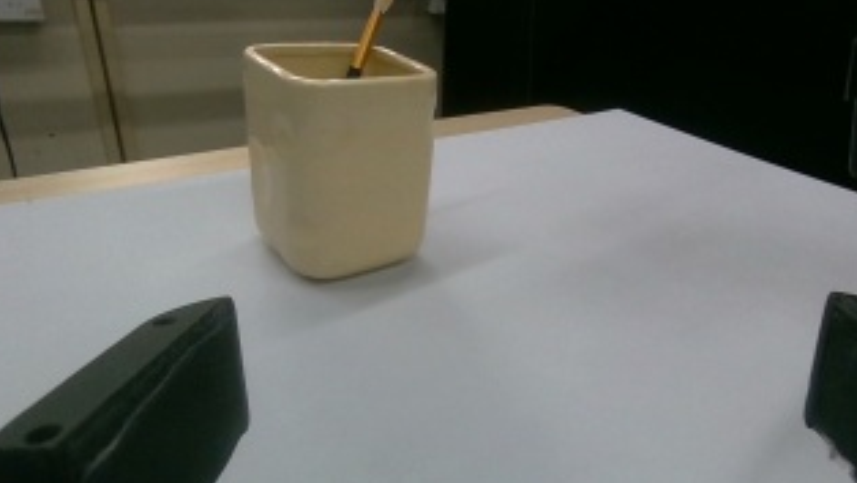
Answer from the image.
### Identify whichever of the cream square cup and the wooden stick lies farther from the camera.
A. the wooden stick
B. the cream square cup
A.

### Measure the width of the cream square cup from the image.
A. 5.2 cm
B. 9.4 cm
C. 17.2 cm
B.

